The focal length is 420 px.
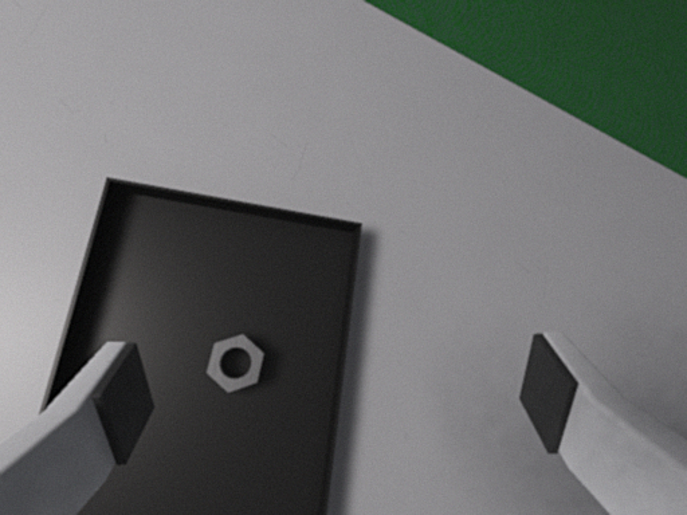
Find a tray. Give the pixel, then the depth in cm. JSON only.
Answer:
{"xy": [199, 298], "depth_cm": 35.3}

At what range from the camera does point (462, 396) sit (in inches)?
14.87

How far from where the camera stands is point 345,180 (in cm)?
40.4

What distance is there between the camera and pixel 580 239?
1.431ft

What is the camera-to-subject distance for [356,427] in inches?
14.00

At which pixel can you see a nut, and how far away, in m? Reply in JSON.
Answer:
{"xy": [216, 364], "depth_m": 0.325}

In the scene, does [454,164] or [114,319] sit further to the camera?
[454,164]

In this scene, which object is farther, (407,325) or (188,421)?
(407,325)

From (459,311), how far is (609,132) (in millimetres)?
1603

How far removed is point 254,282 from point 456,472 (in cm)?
23.8

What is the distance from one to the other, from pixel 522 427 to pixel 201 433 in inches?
10.89

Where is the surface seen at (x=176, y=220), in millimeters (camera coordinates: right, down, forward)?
(-143, -32, 364)

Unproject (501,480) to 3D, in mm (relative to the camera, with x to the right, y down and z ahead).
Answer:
(137, 193, 367)

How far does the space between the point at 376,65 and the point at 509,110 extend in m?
0.151

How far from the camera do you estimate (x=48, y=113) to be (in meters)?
0.368

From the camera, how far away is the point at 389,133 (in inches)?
16.69

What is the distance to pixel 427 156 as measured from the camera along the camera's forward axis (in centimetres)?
42.6

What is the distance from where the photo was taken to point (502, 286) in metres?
0.409

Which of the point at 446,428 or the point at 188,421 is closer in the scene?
the point at 188,421
